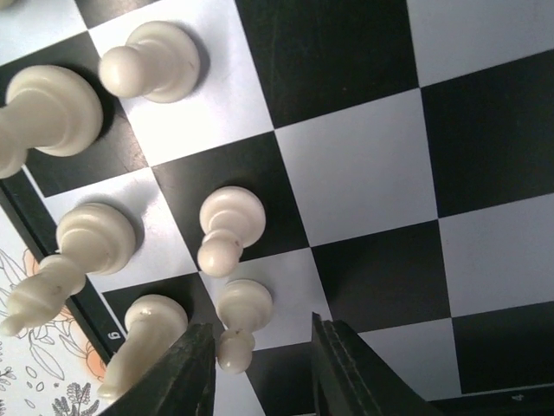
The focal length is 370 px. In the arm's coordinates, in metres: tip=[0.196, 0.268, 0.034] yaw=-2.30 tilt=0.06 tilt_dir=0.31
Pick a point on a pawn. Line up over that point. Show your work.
Pawn: pixel (241, 321)
Spot straight below the gripper: (272, 323)
Error right in the picture ≈ -0.008 m
Error up in the picture ≈ 0.003 m
Picture right, in the arm's axes = (cos(yaw), sin(yaw)) = (cos(-2.30), sin(-2.30)) = (-0.666, -0.746)
Picture up, in the arm's axes = (-sin(yaw), cos(yaw)) = (0.746, -0.666)
Move = error right × picture right + error up × picture up = -0.008 × (-0.666, -0.746) + 0.003 × (0.746, -0.666) = (0.008, 0.004) m
New position = tip + move = (0.196, 0.268) + (0.008, 0.004) = (0.204, 0.272) m
Distance to move = √(0.008² + 0.004²) = 0.009 m
Lined up before the move (within 0.02 m)? 0.009 < 0.02, so yes
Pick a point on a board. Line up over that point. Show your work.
Board: pixel (500, 131)
Spot straight below the gripper: (272, 323)
Error right in the picture ≈ 0.050 m
Error up in the picture ≈ 0.052 m
Picture right, in the arm's axes = (cos(yaw), sin(yaw)) = (cos(-2.30), sin(-2.30)) = (-0.666, -0.746)
Picture up, in the arm's axes = (-sin(yaw), cos(yaw)) = (0.746, -0.666)
Move = error right × picture right + error up × picture up = 0.050 × (-0.666, -0.746) + 0.052 × (0.746, -0.666) = (0.005, -0.072) m
New position = tip + move = (0.196, 0.268) + (0.005, -0.072) = (0.201, 0.196) m
Distance to move = √(0.005² + (-0.072)²) = 0.072 m
Lined up before the move (within 0.02 m)? 0.072 ≥ 0.02, so no
